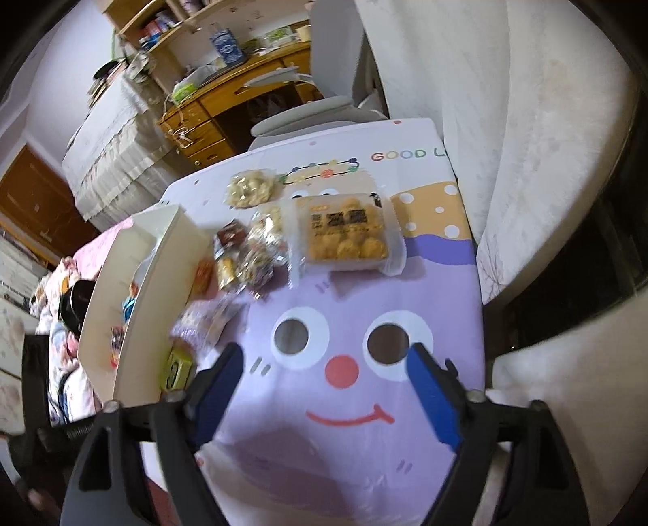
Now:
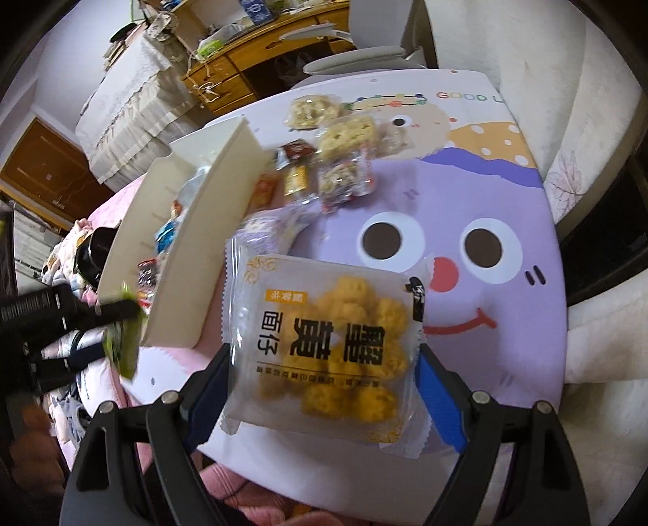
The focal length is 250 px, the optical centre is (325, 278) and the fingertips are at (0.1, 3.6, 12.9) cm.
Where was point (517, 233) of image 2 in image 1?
[430, 325]
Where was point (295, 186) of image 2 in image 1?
[225, 277]
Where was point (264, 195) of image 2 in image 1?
[201, 283]
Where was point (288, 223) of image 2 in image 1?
[214, 317]
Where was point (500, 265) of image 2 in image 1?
[405, 361]
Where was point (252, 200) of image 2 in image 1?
[193, 285]
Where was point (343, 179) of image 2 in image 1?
[257, 278]
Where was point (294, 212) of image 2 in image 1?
[220, 306]
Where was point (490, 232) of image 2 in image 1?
[398, 327]
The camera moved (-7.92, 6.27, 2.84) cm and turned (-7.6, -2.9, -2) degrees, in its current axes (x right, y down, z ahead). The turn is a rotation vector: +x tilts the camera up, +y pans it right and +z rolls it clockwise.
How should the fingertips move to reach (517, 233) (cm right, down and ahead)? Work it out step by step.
Same point in image 1: (430, 325)
Lens distortion: too large to triangulate
Depth by eye ≈ 18.7 cm
Right of the camera ≈ 18.8 cm
Down from the camera ≈ -4.5 cm
Offset = (right, down, depth) − fingertips = (18.8, -4.5, 18.7) − (0.1, 3.6, 12.9) = (18.7, -8.1, 5.8) cm
Between the fingers? no
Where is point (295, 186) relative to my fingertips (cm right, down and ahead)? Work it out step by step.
Same point in image 1: (225, 277)
Lens distortion: too large to triangulate
Depth by eye ≈ 27.8 cm
Right of the camera ≈ -3.5 cm
Down from the camera ≈ -10.9 cm
Offset = (right, down, depth) − fingertips = (-3.5, -10.9, 27.8) − (0.1, 3.6, 12.9) = (-3.6, -14.5, 14.9) cm
Between the fingers? no
